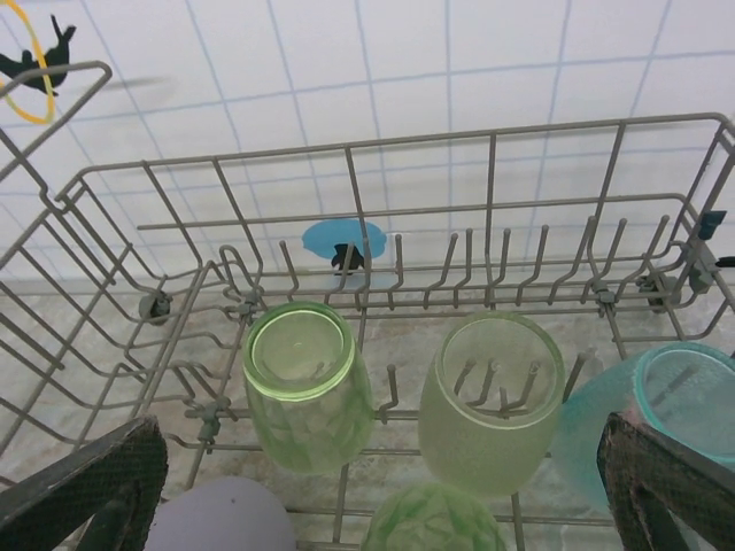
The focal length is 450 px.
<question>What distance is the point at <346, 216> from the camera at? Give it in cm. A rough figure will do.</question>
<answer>Roughly 44 centimetres.</answer>
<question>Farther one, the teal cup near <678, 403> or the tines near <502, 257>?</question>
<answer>The tines.</answer>
